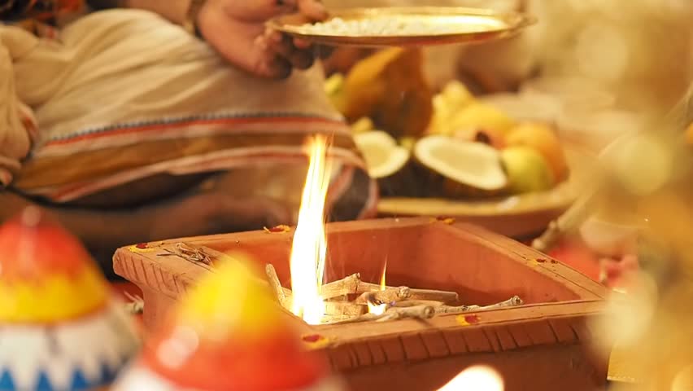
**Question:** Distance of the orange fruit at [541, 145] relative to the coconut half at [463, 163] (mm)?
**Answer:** 102 millimeters

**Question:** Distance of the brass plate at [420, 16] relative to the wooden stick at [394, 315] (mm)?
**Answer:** 445 millimeters

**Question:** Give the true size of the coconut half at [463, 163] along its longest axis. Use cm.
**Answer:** 11.5 centimeters

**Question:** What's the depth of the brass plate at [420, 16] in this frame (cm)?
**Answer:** 137.3 centimeters

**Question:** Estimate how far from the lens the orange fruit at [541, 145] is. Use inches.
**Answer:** 66.2 inches

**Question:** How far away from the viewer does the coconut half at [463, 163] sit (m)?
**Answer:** 1.653 meters

